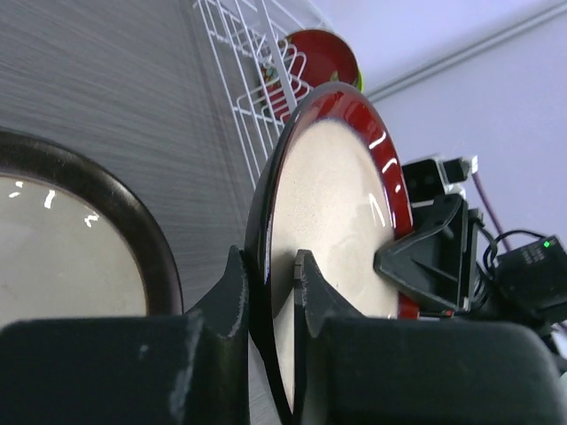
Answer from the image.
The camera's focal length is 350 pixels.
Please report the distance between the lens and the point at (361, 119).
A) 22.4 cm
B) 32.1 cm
A
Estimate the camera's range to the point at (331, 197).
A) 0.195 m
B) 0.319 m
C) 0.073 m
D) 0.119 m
A
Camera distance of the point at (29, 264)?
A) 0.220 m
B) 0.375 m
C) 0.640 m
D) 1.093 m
A
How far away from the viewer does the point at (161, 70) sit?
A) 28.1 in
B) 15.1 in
B
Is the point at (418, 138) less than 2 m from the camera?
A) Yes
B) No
A
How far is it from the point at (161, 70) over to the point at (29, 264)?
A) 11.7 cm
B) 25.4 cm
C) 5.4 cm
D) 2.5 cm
B
